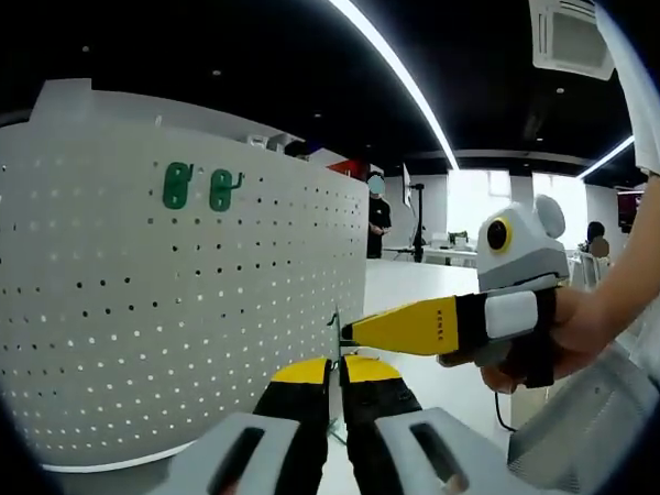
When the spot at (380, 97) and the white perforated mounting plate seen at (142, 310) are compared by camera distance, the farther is the spot at (380, 97).
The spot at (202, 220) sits 20.8 cm from the camera.
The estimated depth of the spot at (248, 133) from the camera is 278.0 cm.
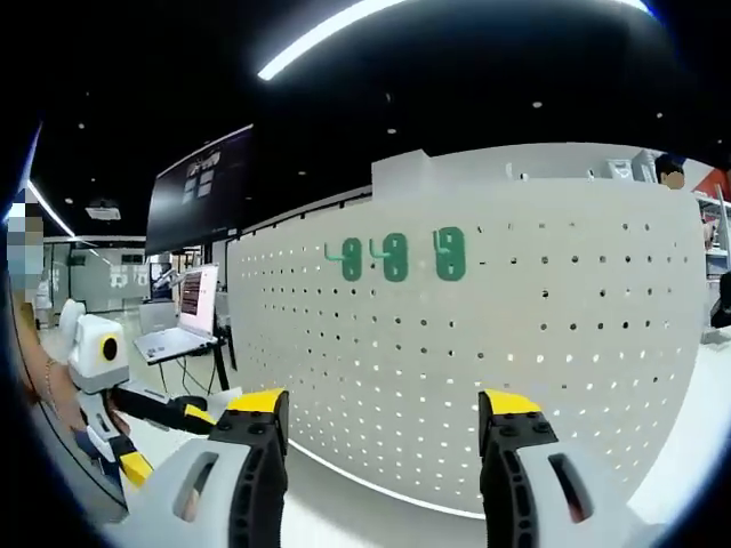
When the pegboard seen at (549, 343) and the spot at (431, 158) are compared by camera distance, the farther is the spot at (431, 158).
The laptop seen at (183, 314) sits 71.0 cm from the camera.
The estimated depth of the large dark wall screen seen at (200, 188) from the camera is 57.9 cm.
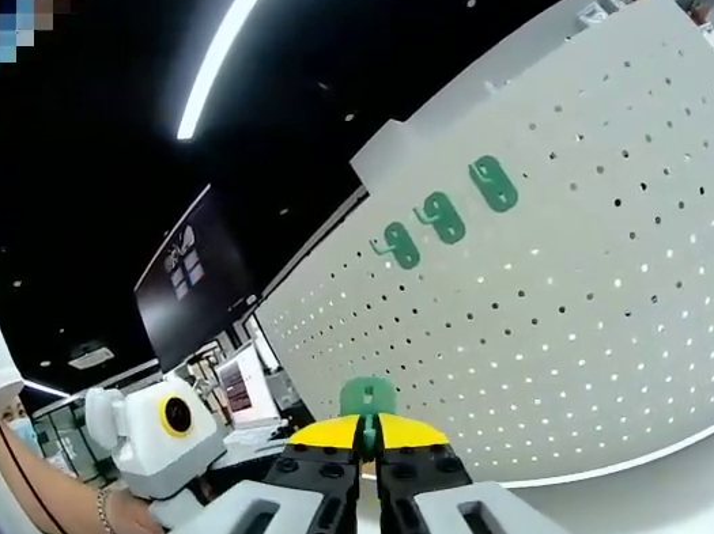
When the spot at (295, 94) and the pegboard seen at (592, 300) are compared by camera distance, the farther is the spot at (295, 94).
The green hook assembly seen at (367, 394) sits 12.5 cm from the camera.
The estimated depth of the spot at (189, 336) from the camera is 75.1 cm.
